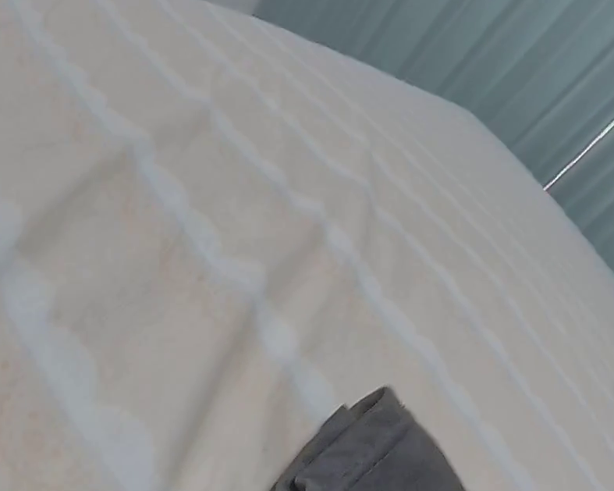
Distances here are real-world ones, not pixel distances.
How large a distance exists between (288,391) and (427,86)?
65.49 inches

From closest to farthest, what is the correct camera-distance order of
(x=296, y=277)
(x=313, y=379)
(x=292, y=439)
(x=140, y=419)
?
(x=140, y=419) < (x=292, y=439) < (x=313, y=379) < (x=296, y=277)

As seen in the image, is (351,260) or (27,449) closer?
(27,449)

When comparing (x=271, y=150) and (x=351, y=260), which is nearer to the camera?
(x=351, y=260)

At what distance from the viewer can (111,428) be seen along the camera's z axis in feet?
0.320

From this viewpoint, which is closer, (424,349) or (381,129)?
(424,349)

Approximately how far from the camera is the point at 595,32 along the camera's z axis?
117.7 cm

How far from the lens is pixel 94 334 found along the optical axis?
116 millimetres

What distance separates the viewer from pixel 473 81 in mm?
1466

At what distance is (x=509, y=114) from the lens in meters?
1.405

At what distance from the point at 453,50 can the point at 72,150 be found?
164.5 cm

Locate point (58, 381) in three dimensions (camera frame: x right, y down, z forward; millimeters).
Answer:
(-71, 35, 99)

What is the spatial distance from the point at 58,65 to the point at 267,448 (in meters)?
0.236

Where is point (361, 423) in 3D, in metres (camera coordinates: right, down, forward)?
(0.020, 0.064, 0.137)

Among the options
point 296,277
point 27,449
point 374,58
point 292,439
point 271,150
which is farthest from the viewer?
point 374,58

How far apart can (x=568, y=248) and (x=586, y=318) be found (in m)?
0.299

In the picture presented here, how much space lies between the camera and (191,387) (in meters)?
0.121

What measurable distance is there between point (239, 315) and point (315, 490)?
72 mm

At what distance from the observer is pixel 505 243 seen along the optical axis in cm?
43.0

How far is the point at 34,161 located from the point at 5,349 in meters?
0.087

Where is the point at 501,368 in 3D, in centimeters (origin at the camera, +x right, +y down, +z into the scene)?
(12.6, 7.5, 23.6)

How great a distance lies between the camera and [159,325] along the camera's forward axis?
0.131 meters

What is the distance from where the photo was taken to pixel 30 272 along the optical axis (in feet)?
0.383
